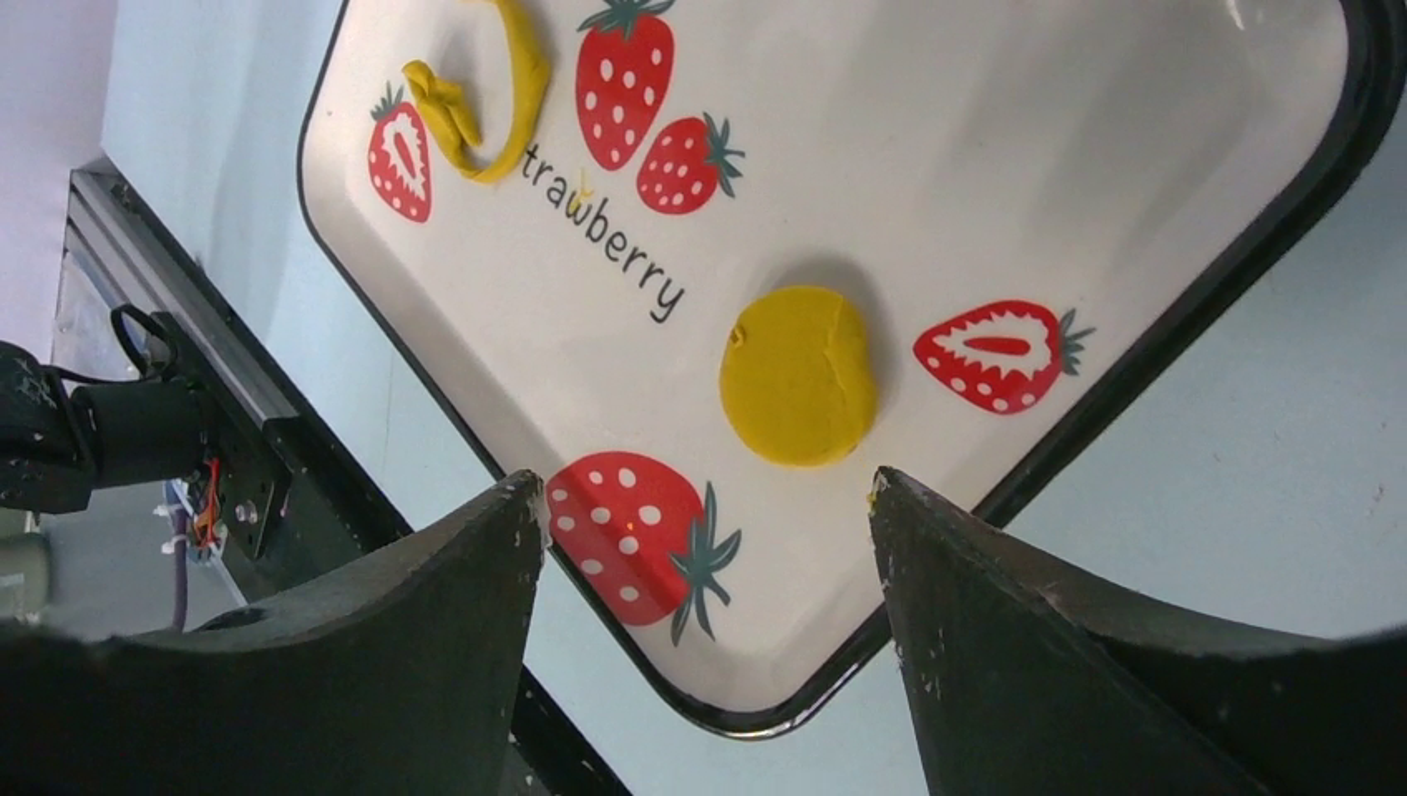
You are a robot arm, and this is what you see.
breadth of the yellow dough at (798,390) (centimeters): 4.8
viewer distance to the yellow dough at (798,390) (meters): 0.211
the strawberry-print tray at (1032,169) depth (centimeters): 18.3
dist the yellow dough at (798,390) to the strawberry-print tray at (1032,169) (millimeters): 85
